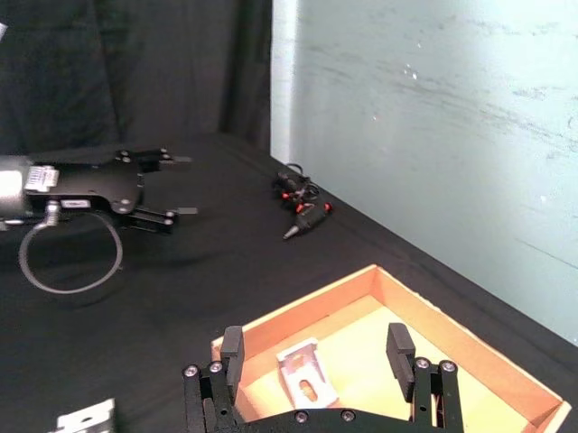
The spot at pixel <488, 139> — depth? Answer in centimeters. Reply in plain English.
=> In camera coordinates, the spot at pixel <488, 139> has a depth of 65.0 centimeters.
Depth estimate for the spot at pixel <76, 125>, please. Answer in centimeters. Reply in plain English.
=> The spot at pixel <76, 125> appears at a camera distance of 74.8 centimeters.
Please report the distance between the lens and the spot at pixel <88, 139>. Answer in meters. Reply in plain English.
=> The spot at pixel <88, 139> appears at a camera distance of 0.775 meters.
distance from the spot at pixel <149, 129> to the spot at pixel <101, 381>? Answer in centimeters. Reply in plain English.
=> The spot at pixel <149, 129> and the spot at pixel <101, 381> are 65.9 centimeters apart.
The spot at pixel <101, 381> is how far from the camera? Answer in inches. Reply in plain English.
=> In this image, the depth of the spot at pixel <101, 381> is roughly 11.5 inches.
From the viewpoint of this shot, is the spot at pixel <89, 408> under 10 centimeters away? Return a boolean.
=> false
